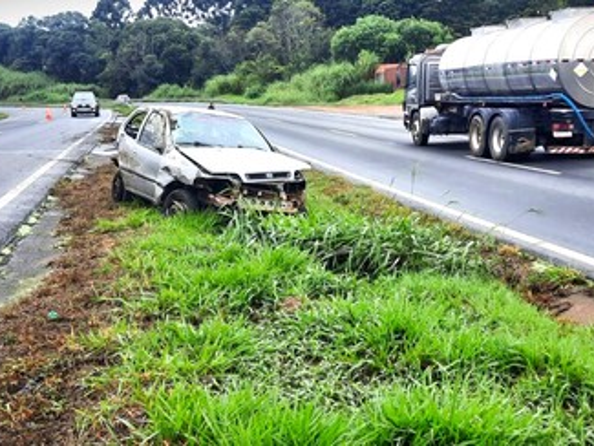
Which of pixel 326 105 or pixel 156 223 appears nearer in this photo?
pixel 156 223

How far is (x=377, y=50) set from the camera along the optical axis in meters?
65.0

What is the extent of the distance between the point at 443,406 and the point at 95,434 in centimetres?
154

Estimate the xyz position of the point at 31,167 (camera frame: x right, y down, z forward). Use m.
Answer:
(-5.08, -1.07, 14.21)

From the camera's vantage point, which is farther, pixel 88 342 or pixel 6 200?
pixel 6 200

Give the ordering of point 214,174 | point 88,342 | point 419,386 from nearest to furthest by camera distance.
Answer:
point 419,386, point 88,342, point 214,174

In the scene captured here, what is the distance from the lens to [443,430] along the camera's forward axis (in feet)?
9.97

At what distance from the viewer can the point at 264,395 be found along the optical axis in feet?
11.2

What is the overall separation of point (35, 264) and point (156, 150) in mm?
2251

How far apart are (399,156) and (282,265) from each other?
35.9 ft

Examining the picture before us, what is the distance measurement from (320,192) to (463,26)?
6450cm

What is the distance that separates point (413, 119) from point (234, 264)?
1425cm

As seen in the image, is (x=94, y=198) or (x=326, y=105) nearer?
(x=94, y=198)

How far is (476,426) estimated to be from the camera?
9.93 ft

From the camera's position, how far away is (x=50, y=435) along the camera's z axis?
10.9 feet

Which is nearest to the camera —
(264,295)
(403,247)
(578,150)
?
(264,295)

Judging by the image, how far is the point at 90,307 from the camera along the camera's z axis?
16.6ft

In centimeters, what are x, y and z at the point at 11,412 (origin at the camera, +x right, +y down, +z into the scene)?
(-135, 89, 350)

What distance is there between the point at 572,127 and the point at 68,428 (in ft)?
41.0

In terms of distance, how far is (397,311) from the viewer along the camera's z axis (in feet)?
14.2

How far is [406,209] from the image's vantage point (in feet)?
29.2

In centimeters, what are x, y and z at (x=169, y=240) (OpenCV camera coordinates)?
(-113, 15, 655)

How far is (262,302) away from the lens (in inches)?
196
